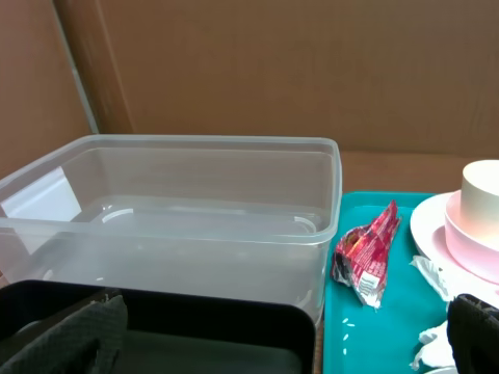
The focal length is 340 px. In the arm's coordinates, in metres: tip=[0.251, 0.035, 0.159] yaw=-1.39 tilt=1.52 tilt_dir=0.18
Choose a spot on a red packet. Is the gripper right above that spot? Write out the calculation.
Red packet: at (358, 271)
Where the gripper would land: below the image
Offset right in the image ≈ 0.063 m
Offset up in the image ≈ 0.174 m
Image right, in the arm's axes = (cos(yaw), sin(yaw)) = (cos(-1.39), sin(-1.39)) = (0.180, -0.984)
Image up, in the arm's axes = (-sin(yaw), cos(yaw)) = (0.984, 0.180)
Move = offset right × image right + offset up × image up = 0.063 × (0.180, -0.984) + 0.174 × (0.984, 0.180) = (0.183, -0.031) m
New position = tip + move = (0.251, 0.035) + (0.183, -0.031) = (0.434, 0.004) m
Length of the move = √(0.183² + (-0.031)²) = 0.186 m
Lined up (within 0.02 m)? 0.186 ≥ 0.02, so no
